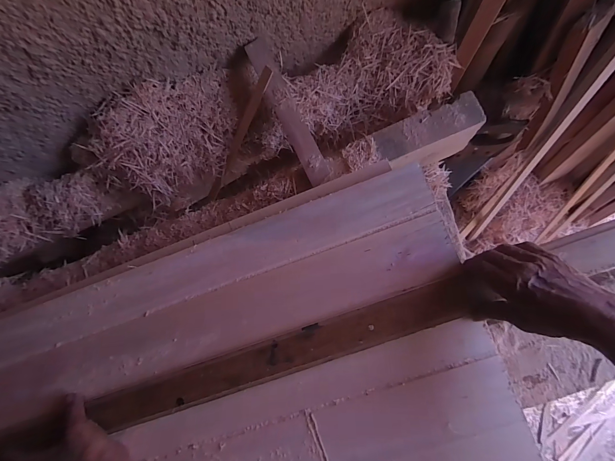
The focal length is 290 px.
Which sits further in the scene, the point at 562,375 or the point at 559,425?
the point at 559,425

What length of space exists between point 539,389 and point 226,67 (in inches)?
30.24

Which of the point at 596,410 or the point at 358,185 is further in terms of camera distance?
the point at 596,410

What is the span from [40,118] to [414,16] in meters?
0.75

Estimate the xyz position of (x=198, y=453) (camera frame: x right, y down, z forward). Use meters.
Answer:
(-0.163, 0.332, 0.430)

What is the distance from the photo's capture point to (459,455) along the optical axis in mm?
389

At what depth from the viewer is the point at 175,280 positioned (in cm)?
45.7

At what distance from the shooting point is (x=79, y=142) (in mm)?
563

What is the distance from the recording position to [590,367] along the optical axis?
43.5 cm

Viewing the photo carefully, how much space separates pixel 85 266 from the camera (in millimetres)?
551

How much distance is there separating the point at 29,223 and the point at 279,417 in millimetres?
684

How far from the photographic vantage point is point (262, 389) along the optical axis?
16.82 inches

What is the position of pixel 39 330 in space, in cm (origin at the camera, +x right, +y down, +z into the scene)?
(-44.4, 16.6, 47.8)

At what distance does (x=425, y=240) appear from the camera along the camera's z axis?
41.7 centimetres

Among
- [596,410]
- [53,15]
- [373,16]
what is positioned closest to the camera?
[53,15]

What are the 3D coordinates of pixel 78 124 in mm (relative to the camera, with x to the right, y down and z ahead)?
(-445, -207, 560)

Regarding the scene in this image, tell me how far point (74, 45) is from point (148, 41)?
10.0 cm

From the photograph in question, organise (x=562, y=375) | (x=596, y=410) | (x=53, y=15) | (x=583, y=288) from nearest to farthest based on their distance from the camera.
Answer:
(x=583, y=288) < (x=53, y=15) < (x=562, y=375) < (x=596, y=410)

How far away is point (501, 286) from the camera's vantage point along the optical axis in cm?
33.9

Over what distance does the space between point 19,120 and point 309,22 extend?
21.42 inches

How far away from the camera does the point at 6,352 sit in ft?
1.56

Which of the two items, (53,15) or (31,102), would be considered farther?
(31,102)

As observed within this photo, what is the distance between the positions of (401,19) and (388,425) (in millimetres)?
720
